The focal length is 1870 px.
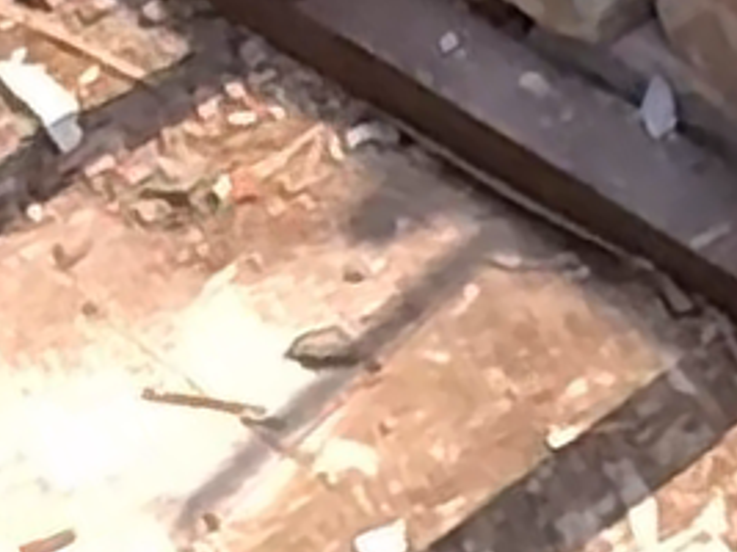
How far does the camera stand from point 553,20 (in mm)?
1845

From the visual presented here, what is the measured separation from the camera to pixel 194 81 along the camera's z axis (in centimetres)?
194.9

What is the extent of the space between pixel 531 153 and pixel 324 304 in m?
0.253

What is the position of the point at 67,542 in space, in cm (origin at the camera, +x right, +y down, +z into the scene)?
(-26.4, 23.3, 163.4)

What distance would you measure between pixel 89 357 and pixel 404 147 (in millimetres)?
385

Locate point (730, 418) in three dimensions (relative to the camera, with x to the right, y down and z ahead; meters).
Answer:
(0.325, 0.128, 1.711)

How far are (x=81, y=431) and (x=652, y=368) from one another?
0.529 meters

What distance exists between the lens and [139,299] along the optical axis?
5.893ft

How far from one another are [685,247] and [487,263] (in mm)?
188

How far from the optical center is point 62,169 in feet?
6.143

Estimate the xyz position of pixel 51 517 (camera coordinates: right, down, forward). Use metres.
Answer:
(-0.281, 0.214, 1.650)

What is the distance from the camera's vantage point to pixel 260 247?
1825 millimetres

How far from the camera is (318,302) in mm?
1788

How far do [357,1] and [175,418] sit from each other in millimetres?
506

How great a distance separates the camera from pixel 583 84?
6.115ft

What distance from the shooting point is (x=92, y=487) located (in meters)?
1.671

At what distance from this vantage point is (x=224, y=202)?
185.3cm

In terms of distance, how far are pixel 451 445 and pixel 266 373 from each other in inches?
7.31
